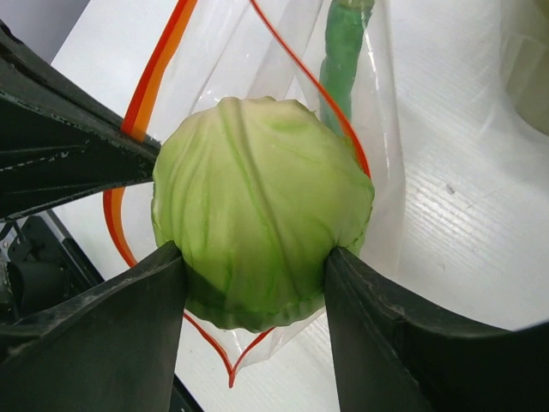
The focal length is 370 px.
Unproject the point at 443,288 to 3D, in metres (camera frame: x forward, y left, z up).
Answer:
(0.293, -0.133, -0.065)

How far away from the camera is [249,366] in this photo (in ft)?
1.134

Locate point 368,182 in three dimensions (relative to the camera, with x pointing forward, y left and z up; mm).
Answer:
(144, -36, 9)

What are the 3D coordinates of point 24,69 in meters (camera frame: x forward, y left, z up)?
(0.142, 0.099, 0.054)

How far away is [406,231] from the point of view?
0.308 m

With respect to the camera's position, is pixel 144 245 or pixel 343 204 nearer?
pixel 343 204

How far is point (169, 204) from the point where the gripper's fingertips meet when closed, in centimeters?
3.9

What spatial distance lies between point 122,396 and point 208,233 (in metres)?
0.058

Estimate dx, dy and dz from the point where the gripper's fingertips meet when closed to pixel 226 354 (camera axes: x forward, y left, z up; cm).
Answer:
(20.6, 3.9, -12.5)

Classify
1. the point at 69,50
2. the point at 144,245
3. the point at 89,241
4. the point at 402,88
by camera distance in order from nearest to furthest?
the point at 402,88, the point at 144,245, the point at 89,241, the point at 69,50

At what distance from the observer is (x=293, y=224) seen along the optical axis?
4.96 inches

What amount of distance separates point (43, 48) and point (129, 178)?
47.3 cm

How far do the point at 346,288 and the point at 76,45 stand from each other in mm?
532

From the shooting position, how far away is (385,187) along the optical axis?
0.318m

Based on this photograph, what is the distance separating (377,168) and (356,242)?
193 mm

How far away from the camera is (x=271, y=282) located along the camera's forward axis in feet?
0.422

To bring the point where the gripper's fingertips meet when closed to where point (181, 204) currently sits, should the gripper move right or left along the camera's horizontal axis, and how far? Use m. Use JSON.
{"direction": "left", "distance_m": 0.025}

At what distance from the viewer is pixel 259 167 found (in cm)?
12.7

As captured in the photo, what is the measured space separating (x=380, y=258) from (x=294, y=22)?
9.55 inches

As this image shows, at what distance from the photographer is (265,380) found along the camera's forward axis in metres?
0.339

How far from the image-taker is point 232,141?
0.425 ft

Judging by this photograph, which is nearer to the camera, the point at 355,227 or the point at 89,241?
the point at 355,227

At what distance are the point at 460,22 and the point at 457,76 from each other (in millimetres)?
47

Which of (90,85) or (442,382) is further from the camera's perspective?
(90,85)

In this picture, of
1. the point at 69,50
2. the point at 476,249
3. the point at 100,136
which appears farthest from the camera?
the point at 69,50

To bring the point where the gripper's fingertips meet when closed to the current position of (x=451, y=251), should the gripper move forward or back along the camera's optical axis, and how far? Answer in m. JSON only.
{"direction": "forward", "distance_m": 0.145}

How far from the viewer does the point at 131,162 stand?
0.170 meters
